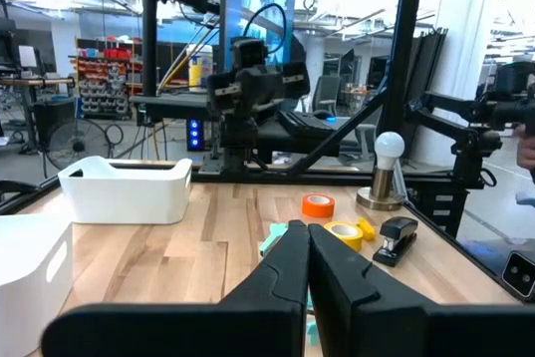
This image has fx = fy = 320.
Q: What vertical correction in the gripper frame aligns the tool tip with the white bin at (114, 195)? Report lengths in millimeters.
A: 102 mm down
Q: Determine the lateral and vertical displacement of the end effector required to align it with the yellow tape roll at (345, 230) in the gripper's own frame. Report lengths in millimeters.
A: 78 mm to the right, 152 mm down
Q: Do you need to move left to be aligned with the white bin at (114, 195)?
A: Yes
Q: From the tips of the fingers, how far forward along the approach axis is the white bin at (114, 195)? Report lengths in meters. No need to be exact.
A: 0.28 m
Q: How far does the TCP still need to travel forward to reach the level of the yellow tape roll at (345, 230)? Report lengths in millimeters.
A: 282 mm
